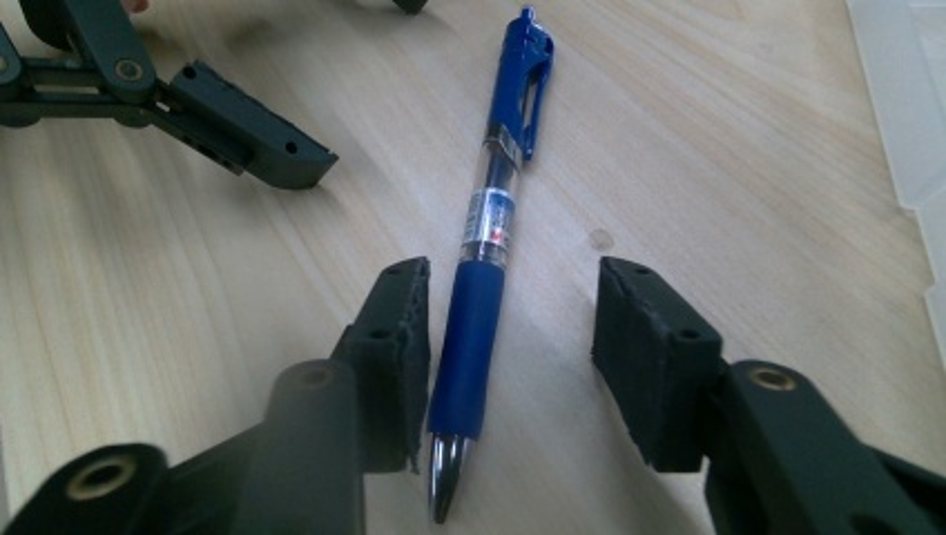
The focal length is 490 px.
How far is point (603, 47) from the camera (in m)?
0.15
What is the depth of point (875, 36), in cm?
14.3
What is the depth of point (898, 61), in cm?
13.7
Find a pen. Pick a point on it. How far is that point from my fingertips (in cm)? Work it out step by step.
Where the fingertips would meet: pixel (510, 295), depth ≈ 11.2 cm
Pen: pixel (458, 402), depth ≈ 9.9 cm
Forward = object depth - fingertip depth = 9.9 - 11.2 = -1.3 cm
Right of the fingertips ≈ -1.2 cm
Down from the fingertips ≈ 2.1 cm
Distance = √(forward² + right² + down²) = √((-1.3)² + (-1.2)² + 2.1²) = 2.7 cm
